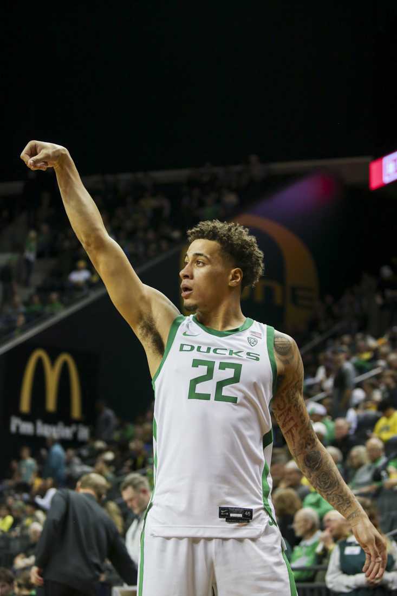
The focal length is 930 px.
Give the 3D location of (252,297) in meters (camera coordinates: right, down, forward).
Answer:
(1.30, -0.02, 22.39)

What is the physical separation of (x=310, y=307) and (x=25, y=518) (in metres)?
12.3

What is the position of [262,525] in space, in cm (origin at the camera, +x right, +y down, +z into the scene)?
(23, 80, 329)

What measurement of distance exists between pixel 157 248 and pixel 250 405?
18149 millimetres

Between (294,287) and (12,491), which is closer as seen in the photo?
(12,491)

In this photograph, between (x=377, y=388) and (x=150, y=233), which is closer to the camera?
(x=377, y=388)

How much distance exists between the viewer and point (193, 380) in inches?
134

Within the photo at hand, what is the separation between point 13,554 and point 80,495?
4.67 metres

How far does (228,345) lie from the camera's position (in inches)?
139

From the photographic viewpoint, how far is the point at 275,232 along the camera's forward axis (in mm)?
22750

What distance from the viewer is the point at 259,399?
344cm

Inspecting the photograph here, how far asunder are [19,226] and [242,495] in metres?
21.8

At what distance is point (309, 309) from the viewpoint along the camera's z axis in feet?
77.4

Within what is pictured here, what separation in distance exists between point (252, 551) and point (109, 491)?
10.3 meters

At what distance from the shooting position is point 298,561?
313 inches

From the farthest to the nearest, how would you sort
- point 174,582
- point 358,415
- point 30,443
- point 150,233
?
point 150,233, point 30,443, point 358,415, point 174,582

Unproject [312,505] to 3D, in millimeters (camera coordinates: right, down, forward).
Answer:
(1091, 1982, 8875)

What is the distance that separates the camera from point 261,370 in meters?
3.48

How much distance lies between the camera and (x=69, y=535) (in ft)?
22.4

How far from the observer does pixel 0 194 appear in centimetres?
2714

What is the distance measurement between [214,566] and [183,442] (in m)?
0.44

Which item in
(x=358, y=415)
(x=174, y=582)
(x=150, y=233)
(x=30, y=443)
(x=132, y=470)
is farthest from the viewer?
(x=150, y=233)

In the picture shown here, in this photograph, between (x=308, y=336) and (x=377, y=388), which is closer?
(x=377, y=388)
